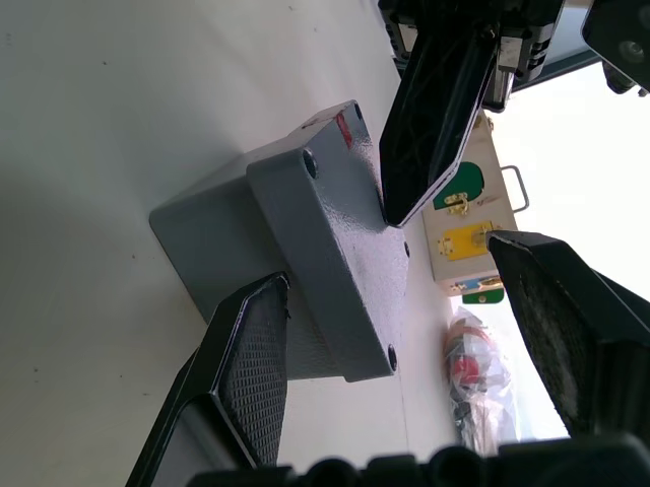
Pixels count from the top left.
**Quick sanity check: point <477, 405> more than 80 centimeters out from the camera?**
No.

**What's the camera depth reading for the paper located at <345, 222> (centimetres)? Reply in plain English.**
I can't see the paper here.

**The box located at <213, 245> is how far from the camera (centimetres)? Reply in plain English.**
Around 11.4 centimeters.

